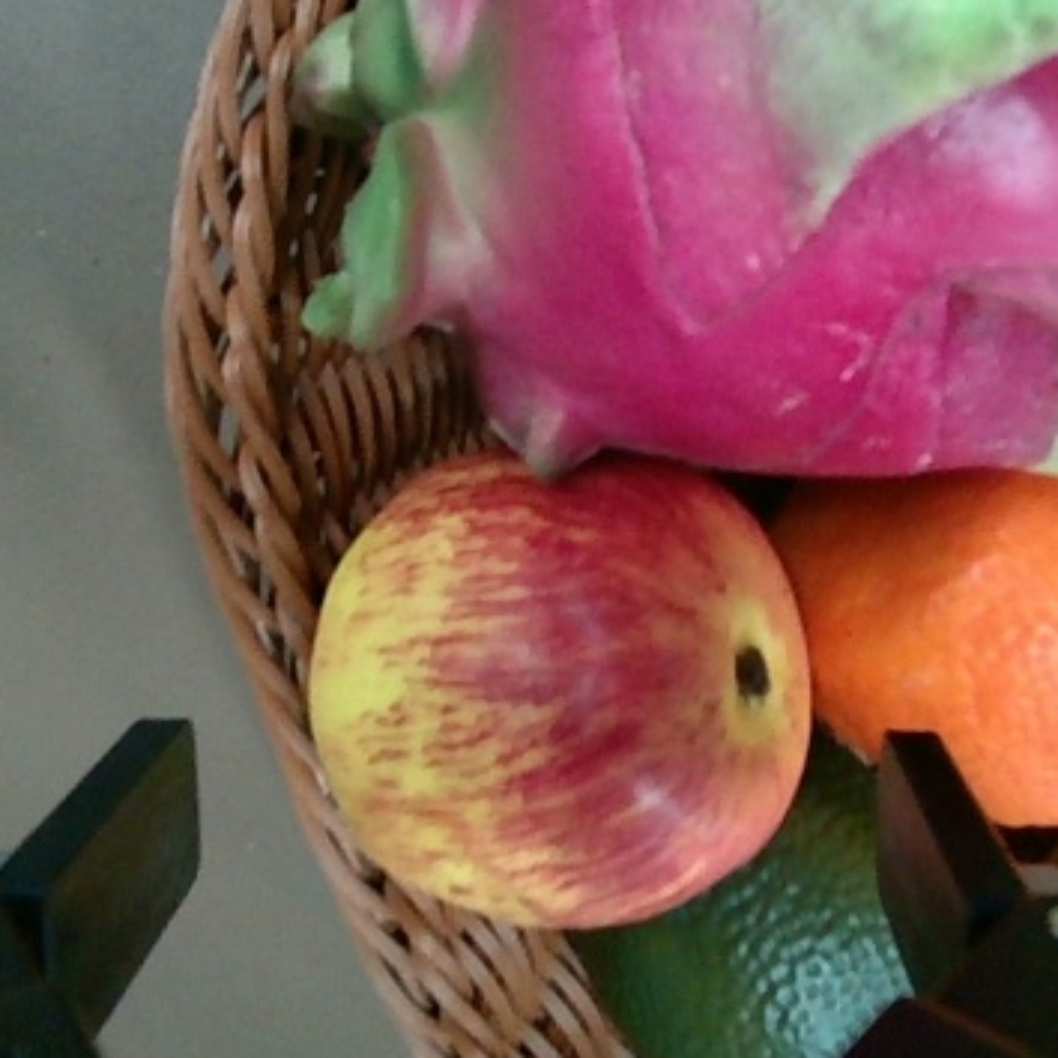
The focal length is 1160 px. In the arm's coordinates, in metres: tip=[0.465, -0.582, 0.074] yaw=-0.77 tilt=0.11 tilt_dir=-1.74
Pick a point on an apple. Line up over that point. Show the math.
Apple: pixel (560, 691)
Spot straight below the gripper: (540, 797)
Gap right in the picture ≈ 0.002 m
Gap up in the picture ≈ 0.023 m
Picture right, in the arm's axes = (cos(yaw), sin(yaw)) = (cos(-0.77), sin(-0.77)) = (0.718, -0.696)
Picture up, in the arm's axes = (-sin(yaw), cos(yaw)) = (0.696, 0.718)
Move = gap right × picture right + gap up × picture up = 0.002 × (0.718, -0.696) + 0.023 × (0.696, 0.718) = (0.017, 0.015) m
Target = tip + move = (0.465, -0.582) + (0.017, 0.015) = (0.482, -0.567) m
Length of the move = √(0.017² + 0.015²) = 0.023 m
Lined up to begin with (within 0.02 m)? 0.023 ≥ 0.02, so no
